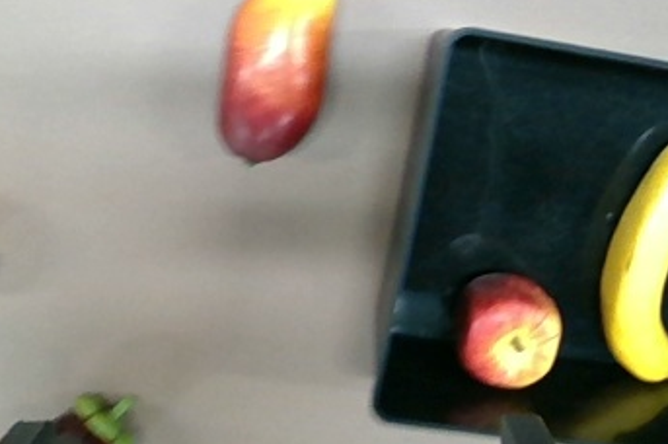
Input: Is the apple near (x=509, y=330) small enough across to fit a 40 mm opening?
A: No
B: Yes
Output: A
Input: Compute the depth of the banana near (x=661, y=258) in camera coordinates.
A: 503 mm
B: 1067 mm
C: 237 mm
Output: A
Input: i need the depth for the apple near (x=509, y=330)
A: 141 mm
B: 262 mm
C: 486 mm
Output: C
